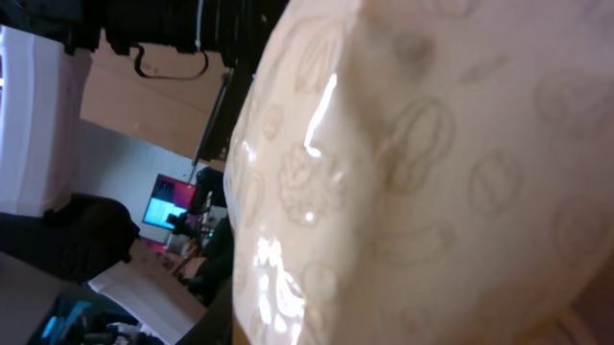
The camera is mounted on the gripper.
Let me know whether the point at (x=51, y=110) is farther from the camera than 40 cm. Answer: no
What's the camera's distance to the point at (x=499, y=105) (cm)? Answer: 6.7 cm
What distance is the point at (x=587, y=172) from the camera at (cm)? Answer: 6.6 cm
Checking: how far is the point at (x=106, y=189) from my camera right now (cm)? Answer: 282.3 cm
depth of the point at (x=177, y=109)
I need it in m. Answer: 0.795 m
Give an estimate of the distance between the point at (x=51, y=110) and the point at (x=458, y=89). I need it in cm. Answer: 36.0 cm
